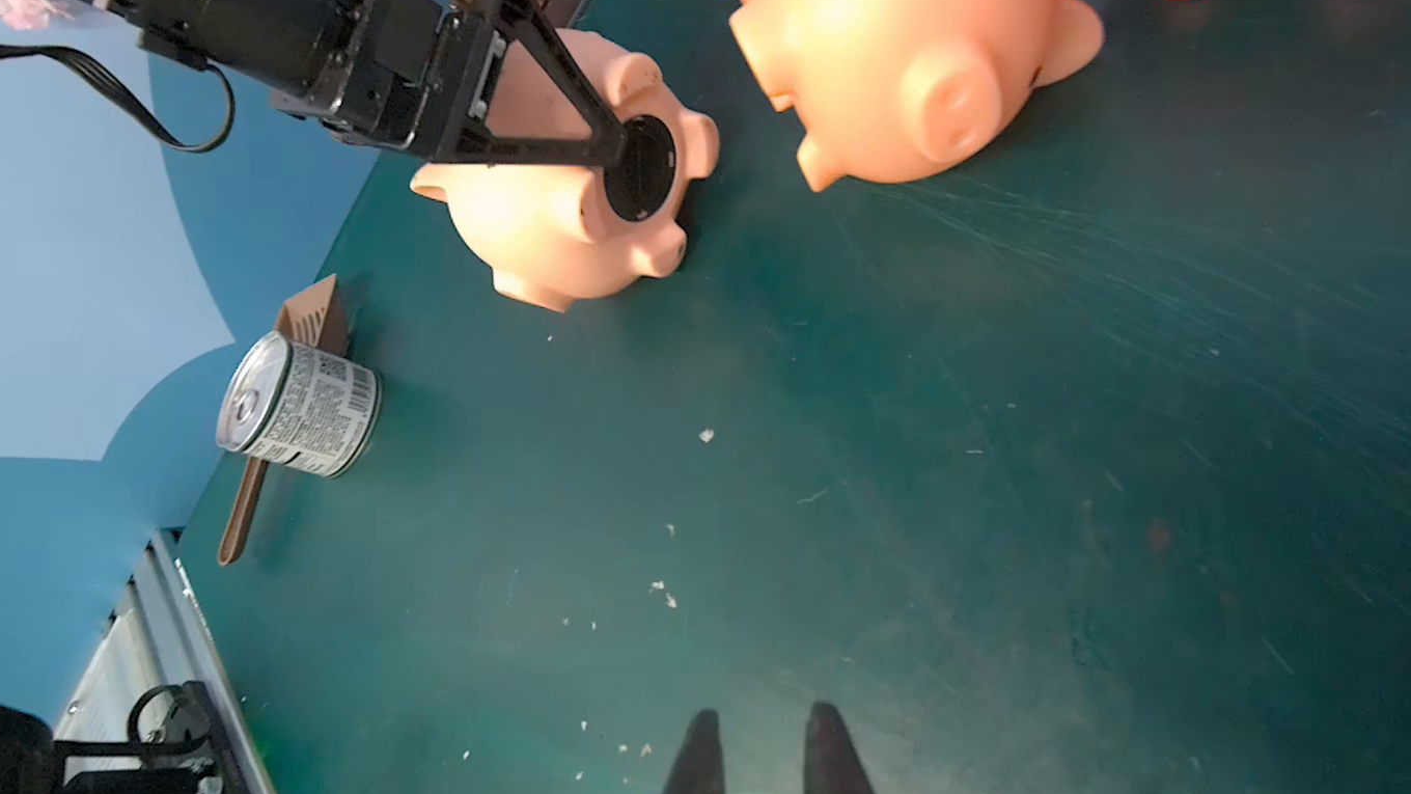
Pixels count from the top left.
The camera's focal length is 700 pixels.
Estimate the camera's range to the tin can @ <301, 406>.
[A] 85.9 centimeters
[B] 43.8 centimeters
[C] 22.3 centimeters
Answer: [B]
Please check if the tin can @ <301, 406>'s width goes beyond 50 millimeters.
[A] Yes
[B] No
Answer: [A]
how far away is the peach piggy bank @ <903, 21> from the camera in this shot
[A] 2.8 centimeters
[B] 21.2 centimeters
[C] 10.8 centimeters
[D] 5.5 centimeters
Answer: [B]
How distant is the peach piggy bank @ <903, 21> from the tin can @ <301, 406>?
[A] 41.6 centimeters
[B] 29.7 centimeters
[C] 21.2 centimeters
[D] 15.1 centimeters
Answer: [A]
